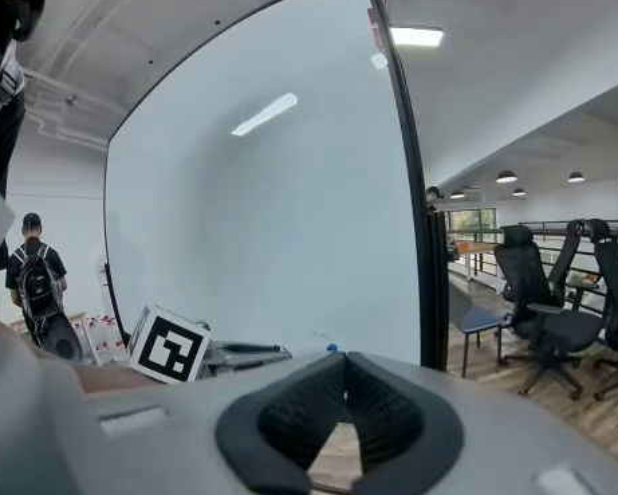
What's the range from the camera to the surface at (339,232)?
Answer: 29.1 cm
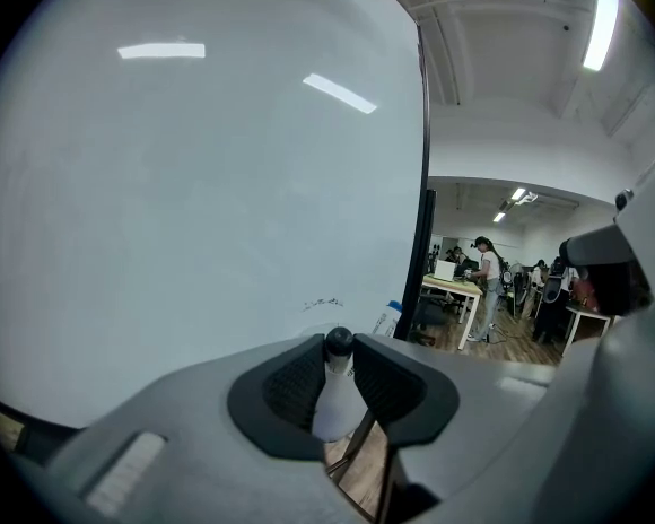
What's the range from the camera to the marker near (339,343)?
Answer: 9.8 cm
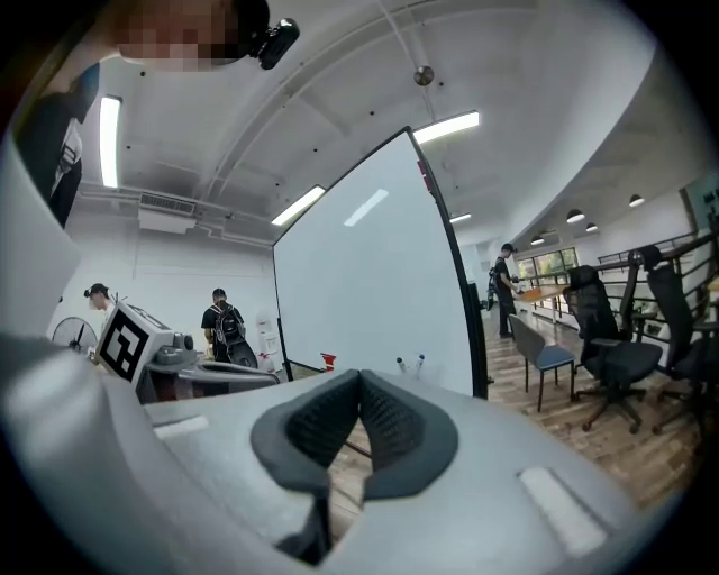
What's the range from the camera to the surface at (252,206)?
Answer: 308.0 cm
